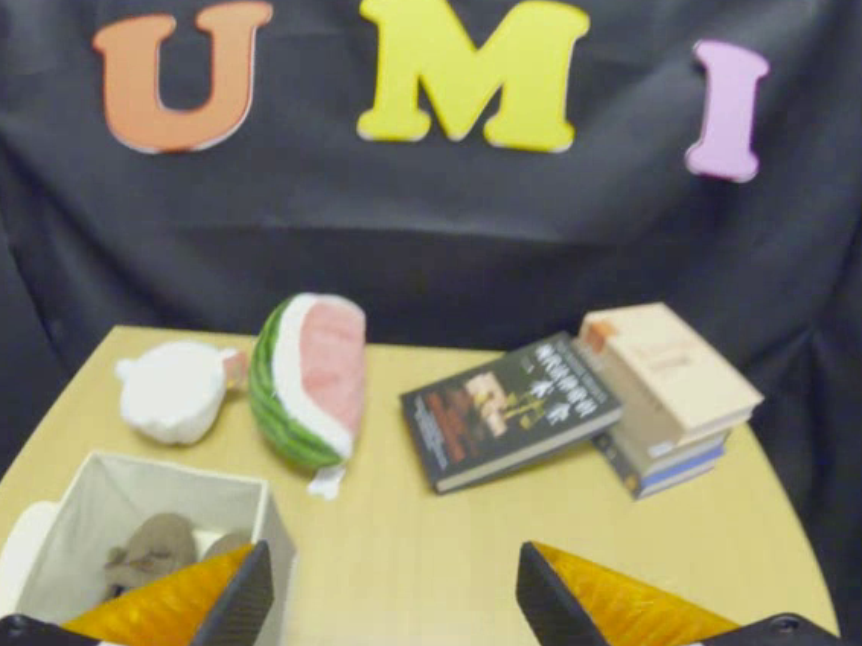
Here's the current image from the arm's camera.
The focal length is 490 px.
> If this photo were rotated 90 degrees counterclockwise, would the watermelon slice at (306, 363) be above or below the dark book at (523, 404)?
below
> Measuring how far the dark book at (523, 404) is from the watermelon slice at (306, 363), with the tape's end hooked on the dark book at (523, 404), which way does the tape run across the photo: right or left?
left
